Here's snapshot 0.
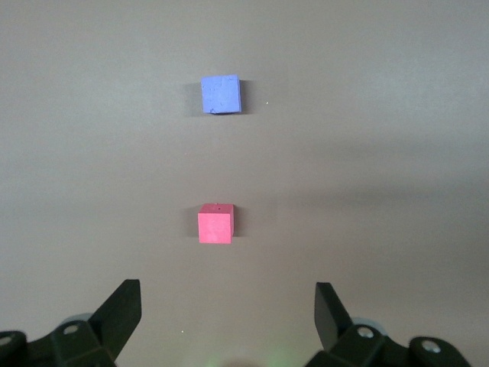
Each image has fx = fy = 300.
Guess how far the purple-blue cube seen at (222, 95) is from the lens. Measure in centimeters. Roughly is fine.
49
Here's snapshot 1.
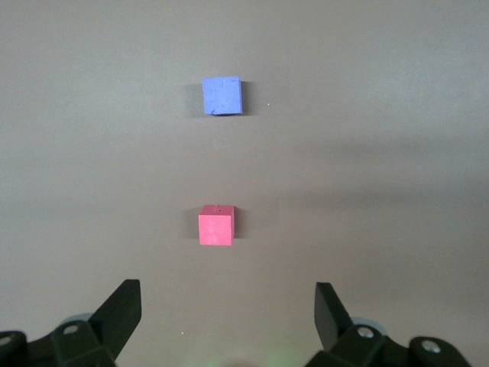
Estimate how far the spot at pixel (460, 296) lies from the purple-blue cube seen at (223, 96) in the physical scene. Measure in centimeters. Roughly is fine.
63
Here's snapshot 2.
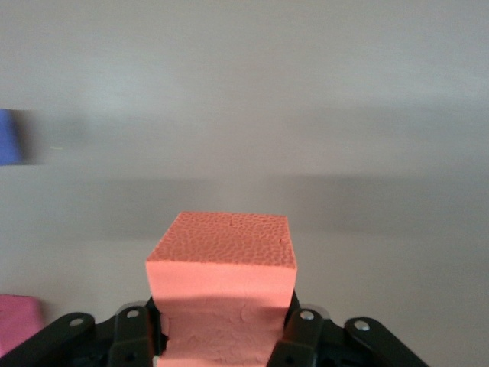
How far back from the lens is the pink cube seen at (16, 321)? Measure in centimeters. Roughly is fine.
36
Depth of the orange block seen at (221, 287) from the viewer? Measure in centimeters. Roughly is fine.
12
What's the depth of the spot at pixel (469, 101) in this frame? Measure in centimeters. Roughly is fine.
28
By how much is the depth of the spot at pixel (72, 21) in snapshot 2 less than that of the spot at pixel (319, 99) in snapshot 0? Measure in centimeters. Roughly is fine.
25
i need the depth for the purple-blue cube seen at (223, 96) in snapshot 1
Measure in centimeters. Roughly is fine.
49
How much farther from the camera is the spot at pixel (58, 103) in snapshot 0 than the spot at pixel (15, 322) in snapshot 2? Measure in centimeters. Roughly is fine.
21
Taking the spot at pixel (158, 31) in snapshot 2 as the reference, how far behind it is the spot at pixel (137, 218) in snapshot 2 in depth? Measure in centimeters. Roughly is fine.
5
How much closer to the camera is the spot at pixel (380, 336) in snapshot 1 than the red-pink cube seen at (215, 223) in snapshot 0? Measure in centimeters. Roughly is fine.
44
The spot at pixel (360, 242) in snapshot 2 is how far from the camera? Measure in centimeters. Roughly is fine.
33
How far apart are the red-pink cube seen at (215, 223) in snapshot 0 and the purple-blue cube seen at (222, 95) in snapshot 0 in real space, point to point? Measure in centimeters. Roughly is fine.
23
